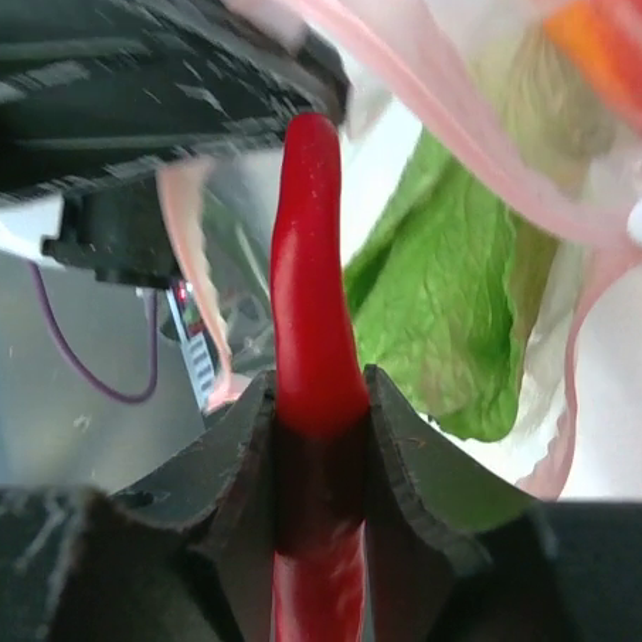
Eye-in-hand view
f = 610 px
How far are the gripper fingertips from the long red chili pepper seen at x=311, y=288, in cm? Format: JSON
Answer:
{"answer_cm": 4.6}
